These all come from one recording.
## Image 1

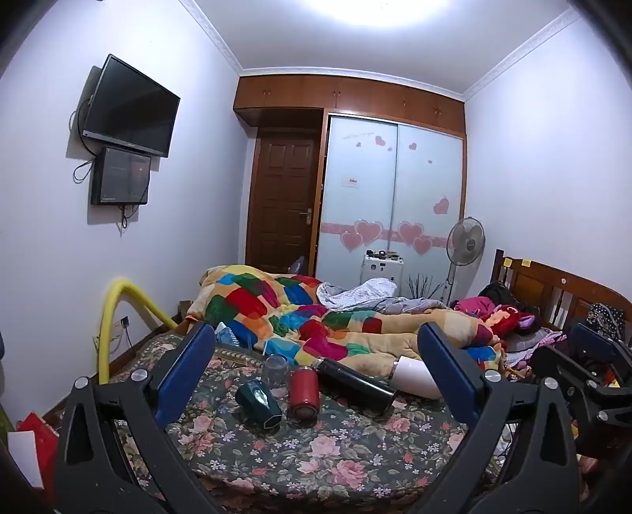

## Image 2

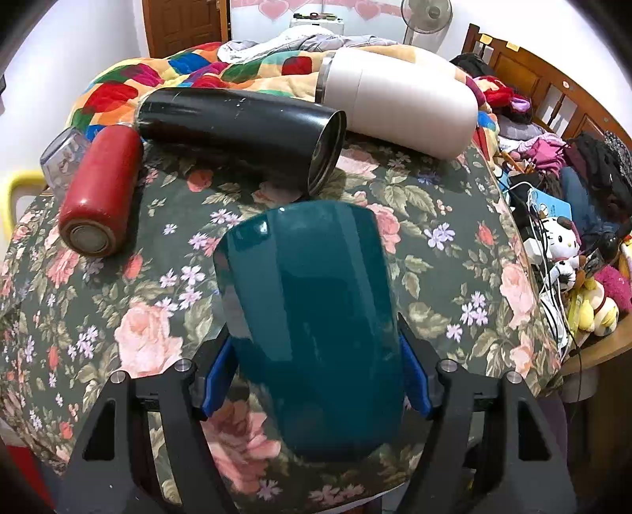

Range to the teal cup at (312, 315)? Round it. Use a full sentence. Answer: Seen from the camera, the teal cup at (312, 315) lies at a depth of 7 centimetres.
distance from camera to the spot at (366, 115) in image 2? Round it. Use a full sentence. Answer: The estimated depth of the spot at (366, 115) in image 2 from the camera is 18 centimetres.
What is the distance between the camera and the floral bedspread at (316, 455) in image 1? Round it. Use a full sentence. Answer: The estimated depth of the floral bedspread at (316, 455) in image 1 from the camera is 32 centimetres.
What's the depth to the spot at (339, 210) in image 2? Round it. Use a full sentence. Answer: The spot at (339, 210) in image 2 has a depth from the camera of 8 centimetres.
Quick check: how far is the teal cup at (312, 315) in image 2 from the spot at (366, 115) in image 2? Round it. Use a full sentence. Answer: From the teal cup at (312, 315) in image 2 to the spot at (366, 115) in image 2 it is 18 centimetres.
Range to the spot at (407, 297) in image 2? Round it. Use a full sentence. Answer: The spot at (407, 297) in image 2 has a depth from the camera of 14 centimetres.
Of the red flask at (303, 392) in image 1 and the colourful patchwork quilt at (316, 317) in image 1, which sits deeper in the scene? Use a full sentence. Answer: Depth comparison of the red flask at (303, 392) in image 1 and the colourful patchwork quilt at (316, 317) in image 1: the farther is the colourful patchwork quilt.
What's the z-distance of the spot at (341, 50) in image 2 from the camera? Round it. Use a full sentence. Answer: From the lens, the spot at (341, 50) in image 2 is about 15 centimetres away.
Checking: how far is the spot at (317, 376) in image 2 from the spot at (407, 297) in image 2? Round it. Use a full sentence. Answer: The vector from the spot at (317, 376) in image 2 to the spot at (407, 297) in image 2 has a length of 9 centimetres.
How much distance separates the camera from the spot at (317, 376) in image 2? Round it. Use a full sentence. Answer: The spot at (317, 376) in image 2 sits 7 centimetres from the camera.
